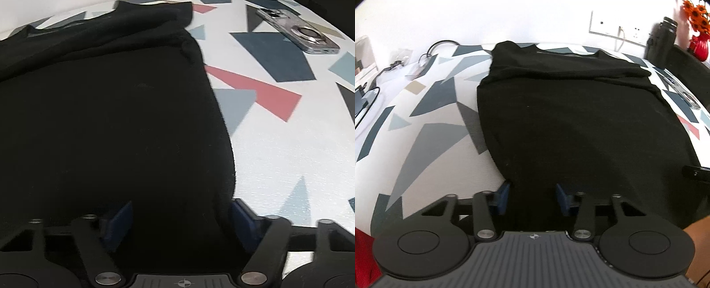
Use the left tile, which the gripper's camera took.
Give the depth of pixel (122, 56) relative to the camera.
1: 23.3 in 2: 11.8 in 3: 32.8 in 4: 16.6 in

2: 11.8 in

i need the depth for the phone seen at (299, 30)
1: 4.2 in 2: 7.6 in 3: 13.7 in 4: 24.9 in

3: 13.7 in

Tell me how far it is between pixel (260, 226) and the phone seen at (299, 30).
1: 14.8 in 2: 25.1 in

1: 14.8 in

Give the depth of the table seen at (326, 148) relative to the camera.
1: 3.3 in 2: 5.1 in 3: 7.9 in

3: 7.9 in

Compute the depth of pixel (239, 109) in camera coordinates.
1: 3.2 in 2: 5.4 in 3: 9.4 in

3: 9.4 in

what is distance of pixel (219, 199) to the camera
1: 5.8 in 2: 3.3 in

1: 5.8 in

